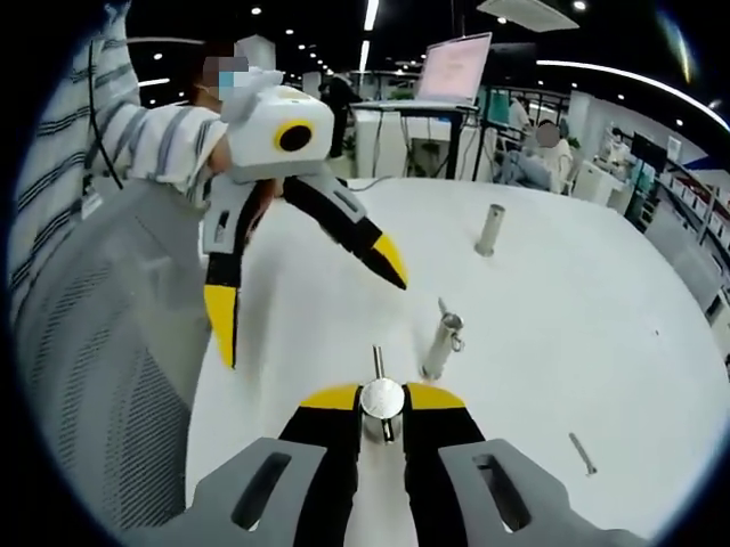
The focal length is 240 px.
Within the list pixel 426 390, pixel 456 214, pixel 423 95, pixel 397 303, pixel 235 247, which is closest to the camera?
pixel 426 390

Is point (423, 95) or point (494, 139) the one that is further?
point (494, 139)

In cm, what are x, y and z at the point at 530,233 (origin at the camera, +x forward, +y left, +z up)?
(34.1, -25.8, 7.7)

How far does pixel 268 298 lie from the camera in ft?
0.736

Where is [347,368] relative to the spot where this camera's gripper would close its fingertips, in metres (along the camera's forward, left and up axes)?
(0.048, 0.026, -0.006)

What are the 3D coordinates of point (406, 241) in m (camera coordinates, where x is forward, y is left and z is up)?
(0.303, -0.038, 0.048)

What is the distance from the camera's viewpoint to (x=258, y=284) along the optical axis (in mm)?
238

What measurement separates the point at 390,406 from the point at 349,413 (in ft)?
0.067

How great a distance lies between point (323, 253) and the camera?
0.280 meters

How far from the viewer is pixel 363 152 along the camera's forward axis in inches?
78.97

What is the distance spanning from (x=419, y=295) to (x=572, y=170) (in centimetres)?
232.9

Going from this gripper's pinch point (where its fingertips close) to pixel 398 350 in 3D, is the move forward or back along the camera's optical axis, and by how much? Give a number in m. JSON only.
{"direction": "forward", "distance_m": 0.061}

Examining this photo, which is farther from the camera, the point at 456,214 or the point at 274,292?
the point at 456,214

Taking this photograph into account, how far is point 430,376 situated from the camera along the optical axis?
0.541ft

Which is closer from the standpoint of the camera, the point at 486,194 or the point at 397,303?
the point at 397,303

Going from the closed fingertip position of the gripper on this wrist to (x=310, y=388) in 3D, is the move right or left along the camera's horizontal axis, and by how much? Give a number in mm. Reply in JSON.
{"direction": "left", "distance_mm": 52}

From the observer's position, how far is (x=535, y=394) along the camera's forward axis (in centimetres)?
14.9

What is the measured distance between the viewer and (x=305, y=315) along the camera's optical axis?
210 mm

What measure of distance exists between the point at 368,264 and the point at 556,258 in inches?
11.44

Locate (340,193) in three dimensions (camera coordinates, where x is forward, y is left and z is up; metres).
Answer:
(0.194, 0.030, 0.072)

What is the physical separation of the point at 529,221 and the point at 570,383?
0.317 metres

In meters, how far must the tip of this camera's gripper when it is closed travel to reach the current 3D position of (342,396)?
0.036

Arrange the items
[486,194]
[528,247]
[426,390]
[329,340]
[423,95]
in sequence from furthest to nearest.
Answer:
[423,95] > [486,194] > [528,247] > [329,340] > [426,390]

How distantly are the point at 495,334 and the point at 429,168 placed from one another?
2498mm

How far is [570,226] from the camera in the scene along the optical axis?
383 mm

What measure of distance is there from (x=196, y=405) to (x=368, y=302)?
18.1 centimetres

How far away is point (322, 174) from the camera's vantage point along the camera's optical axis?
0.188 meters
